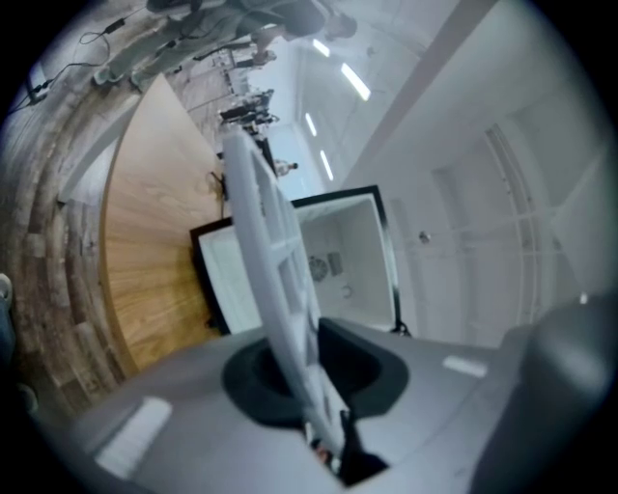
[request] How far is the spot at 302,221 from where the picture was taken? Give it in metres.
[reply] 0.46
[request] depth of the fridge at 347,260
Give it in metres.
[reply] 0.53
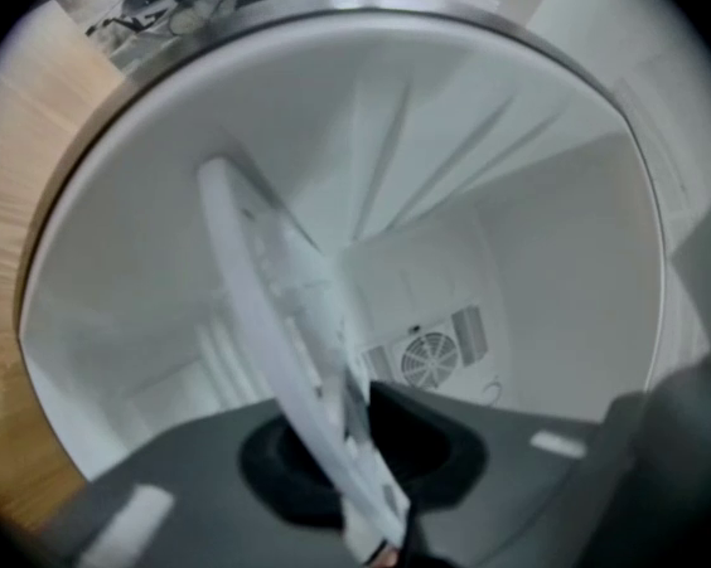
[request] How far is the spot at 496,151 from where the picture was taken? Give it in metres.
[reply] 0.07
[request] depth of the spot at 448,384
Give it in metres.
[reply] 0.24
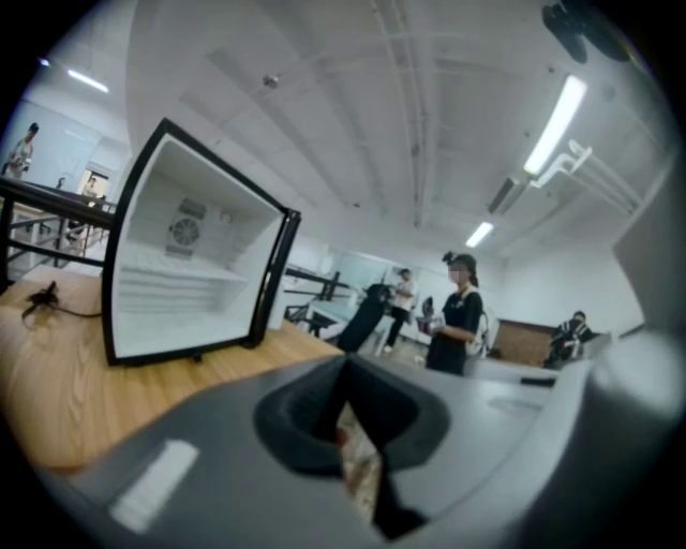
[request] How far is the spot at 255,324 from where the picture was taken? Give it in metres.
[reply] 0.47
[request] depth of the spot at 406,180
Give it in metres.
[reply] 2.56
